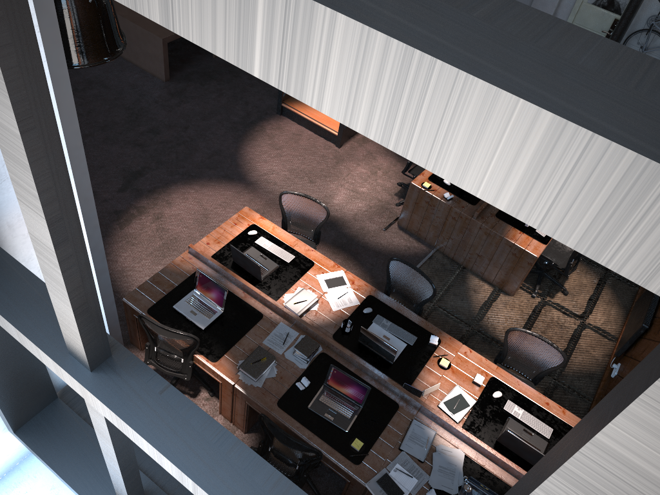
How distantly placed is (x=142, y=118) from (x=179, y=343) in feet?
14.6

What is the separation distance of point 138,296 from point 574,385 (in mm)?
4687

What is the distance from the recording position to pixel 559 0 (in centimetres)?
1061

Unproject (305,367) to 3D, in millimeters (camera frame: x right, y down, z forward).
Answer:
(-215, 1062, 5077)

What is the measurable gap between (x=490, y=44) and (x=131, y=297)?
5.40m

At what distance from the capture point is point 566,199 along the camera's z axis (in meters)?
0.27

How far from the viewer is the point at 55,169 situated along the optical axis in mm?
723

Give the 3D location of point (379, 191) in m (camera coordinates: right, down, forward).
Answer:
(0.69, -0.78, 7.99)

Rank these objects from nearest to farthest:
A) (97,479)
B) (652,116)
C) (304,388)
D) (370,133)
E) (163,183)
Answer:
(652,116), (370,133), (97,479), (304,388), (163,183)

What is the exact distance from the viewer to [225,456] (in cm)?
97

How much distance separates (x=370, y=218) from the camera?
24.9 feet

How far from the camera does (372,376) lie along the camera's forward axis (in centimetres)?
508

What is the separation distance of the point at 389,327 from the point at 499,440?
1.39 metres

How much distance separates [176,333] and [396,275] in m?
2.27

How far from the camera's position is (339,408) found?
15.8 feet

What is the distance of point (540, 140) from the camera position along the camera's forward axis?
0.26 m

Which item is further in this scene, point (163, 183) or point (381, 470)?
point (163, 183)

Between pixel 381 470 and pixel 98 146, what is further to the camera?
pixel 98 146

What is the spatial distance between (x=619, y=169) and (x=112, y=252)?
22.4ft

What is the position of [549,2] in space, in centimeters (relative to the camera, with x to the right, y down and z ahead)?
(409, -458, 1066)

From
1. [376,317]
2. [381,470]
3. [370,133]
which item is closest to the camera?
[370,133]

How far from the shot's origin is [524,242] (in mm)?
6623
